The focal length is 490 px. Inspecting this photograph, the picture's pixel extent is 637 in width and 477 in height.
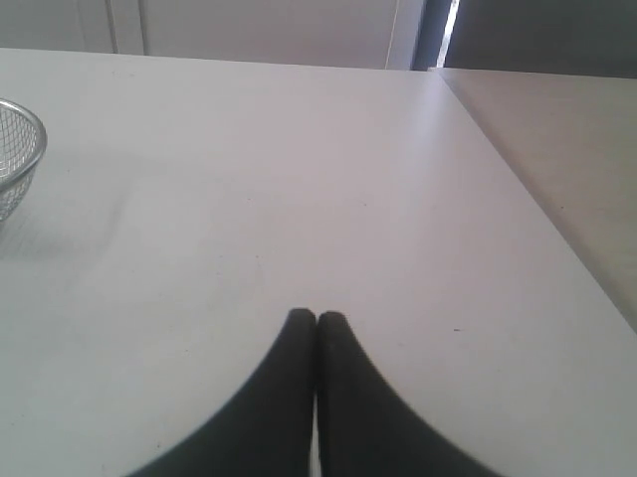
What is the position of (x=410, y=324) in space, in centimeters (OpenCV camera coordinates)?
(6.1, 7.1, 32.3)

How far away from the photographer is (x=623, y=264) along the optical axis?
1.309 ft

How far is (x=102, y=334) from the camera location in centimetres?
30.4

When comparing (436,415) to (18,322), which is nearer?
(436,415)

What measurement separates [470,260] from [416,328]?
0.285 feet

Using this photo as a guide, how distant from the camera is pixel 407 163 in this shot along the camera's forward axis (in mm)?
488

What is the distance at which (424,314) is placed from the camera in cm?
33.1

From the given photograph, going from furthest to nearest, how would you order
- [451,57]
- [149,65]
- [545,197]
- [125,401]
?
[451,57] > [149,65] > [545,197] > [125,401]

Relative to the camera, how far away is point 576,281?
0.366 meters

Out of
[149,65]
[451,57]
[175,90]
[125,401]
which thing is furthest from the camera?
[451,57]

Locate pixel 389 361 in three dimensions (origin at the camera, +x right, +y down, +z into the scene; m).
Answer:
(0.044, 0.088, 0.299)

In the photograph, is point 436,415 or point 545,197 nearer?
point 436,415

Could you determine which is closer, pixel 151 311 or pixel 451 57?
pixel 151 311

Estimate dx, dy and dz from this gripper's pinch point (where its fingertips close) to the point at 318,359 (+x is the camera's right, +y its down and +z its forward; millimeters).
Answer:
(-1, -5, -20)

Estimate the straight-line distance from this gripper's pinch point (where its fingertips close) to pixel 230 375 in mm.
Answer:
182

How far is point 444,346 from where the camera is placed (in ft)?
1.020

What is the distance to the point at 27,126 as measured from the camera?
386mm

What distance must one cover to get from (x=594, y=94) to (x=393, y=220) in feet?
1.507

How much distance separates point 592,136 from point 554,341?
1.184 feet

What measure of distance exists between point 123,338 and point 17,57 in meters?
0.528

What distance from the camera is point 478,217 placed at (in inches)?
16.67

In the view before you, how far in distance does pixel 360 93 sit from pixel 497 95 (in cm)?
19.5

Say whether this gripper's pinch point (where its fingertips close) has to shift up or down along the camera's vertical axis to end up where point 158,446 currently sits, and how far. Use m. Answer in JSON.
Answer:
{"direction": "down", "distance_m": 0.082}

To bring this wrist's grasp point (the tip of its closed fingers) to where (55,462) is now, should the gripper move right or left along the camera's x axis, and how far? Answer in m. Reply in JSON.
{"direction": "left", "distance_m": 0.129}

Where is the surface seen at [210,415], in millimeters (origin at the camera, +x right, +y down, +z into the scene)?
(-57, 106, 264)

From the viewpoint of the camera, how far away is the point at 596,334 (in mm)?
327

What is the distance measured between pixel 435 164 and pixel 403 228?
114 millimetres
